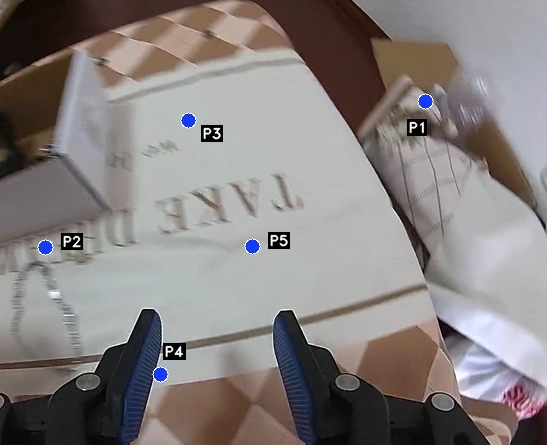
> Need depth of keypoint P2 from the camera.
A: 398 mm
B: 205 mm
B: 205 mm
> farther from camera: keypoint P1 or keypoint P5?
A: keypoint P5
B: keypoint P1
B: keypoint P1
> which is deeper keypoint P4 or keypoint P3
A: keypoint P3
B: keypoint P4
A: keypoint P3
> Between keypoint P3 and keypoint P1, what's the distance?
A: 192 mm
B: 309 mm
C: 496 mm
C: 496 mm
